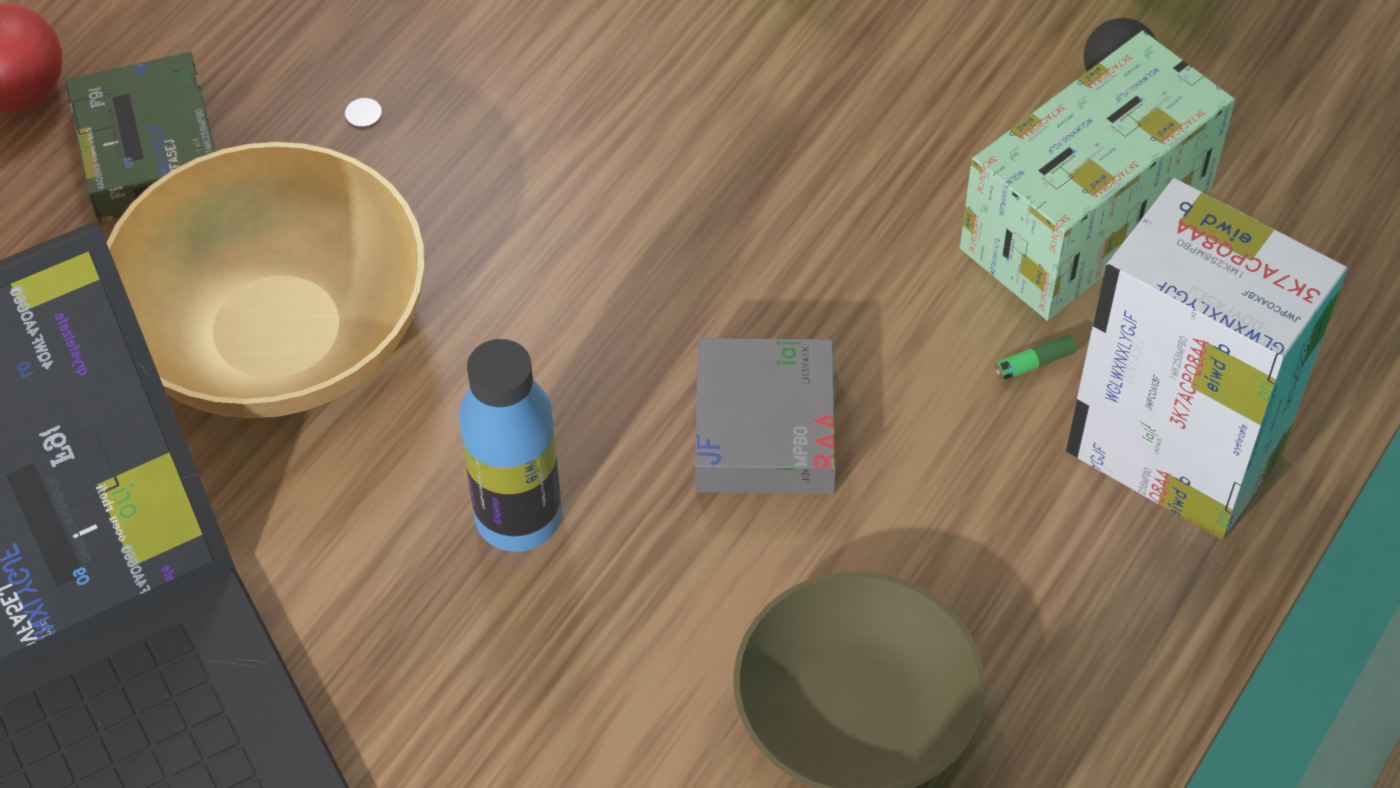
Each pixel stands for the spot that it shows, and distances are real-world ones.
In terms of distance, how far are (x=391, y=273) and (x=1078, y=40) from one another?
425 millimetres

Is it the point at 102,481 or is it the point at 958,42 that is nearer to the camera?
the point at 102,481

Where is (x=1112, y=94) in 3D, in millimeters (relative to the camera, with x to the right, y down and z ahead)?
(218, -158, 1316)

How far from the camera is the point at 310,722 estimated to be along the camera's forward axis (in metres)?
1.19

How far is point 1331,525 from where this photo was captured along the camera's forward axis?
49.61 inches

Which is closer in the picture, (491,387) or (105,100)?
(491,387)

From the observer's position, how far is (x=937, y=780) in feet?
3.88

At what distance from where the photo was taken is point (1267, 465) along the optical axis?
4.125 ft

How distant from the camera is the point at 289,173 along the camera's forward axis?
1.34m

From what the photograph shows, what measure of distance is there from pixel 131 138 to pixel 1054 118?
504 mm

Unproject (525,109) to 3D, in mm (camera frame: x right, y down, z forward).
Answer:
(-99, -162, 1416)

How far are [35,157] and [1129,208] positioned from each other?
0.61 m

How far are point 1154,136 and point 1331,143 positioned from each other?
6.04 inches

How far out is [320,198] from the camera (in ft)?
4.42

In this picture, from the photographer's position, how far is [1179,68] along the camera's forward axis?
132.6 centimetres

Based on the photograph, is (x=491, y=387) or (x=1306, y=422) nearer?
(x=491, y=387)

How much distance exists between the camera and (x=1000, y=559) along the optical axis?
125.0 centimetres

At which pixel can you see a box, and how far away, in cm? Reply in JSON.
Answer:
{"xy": [1200, 355], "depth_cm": 115.6}
